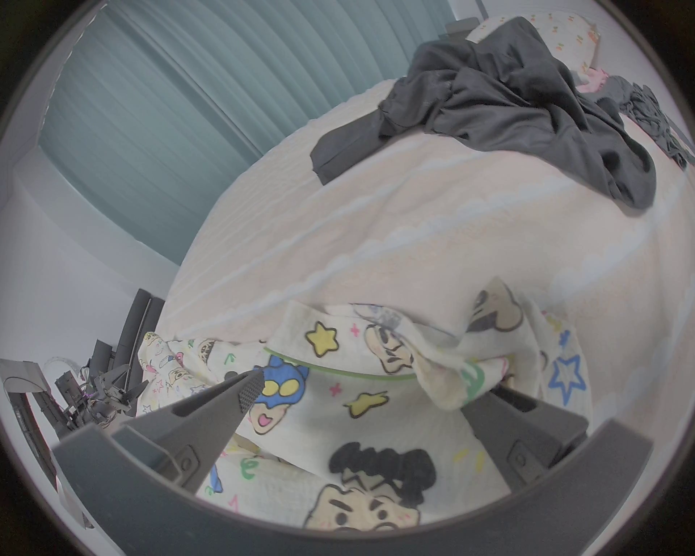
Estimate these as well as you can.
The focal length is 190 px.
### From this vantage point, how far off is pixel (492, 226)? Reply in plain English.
It's about 4.1 inches away.

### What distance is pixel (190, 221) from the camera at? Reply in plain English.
About 57.9 inches.

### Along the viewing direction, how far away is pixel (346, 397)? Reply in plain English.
The depth is 3.8 inches.

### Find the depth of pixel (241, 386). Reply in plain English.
The depth is 2.6 inches.

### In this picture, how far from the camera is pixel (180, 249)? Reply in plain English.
67.4 inches or so.

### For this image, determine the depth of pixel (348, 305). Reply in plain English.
Estimated at 5.1 inches.

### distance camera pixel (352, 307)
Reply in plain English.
Estimated at 4.9 inches.

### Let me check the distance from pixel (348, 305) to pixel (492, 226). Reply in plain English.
The distance is about 4.5 inches.

